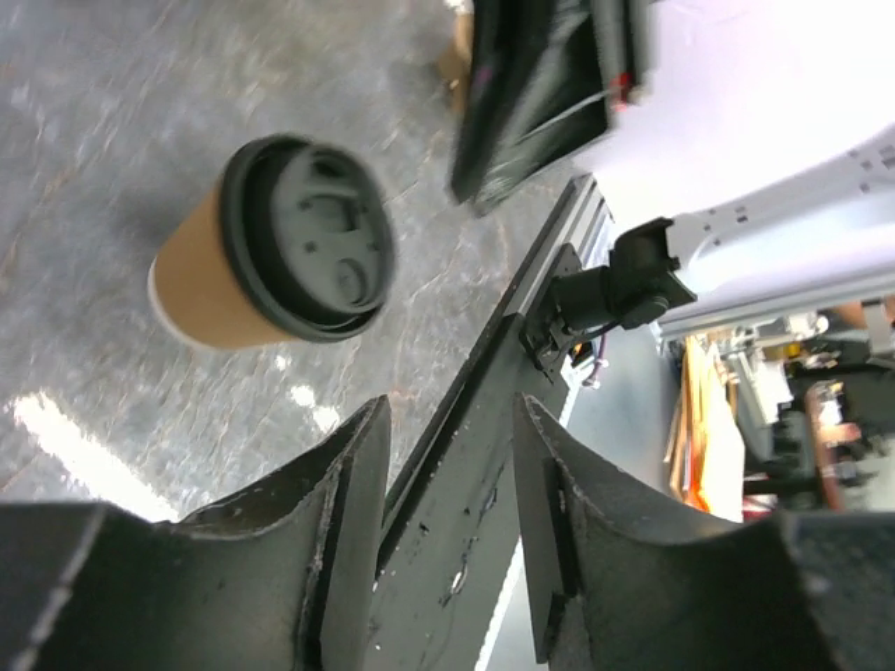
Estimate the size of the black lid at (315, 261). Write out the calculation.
True span: about 8.5 cm
Opposite edges: (277, 138), (340, 339)
Apparent span = sqrt((340 - 277)^2 + (339 - 138)^2) = 211 px
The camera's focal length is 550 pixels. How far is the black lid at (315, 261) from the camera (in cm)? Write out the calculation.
Depth = focal length * true span / apparent span = 550 * 8.5 / 211 = 22.2 cm
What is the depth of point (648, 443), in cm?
76.4
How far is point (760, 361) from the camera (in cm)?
131.0
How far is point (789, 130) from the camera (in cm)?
69.8
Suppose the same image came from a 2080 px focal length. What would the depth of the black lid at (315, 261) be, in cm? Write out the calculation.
Depth = focal length * true span / apparent span = 2080 * 8.5 / 211 = 83.8 cm
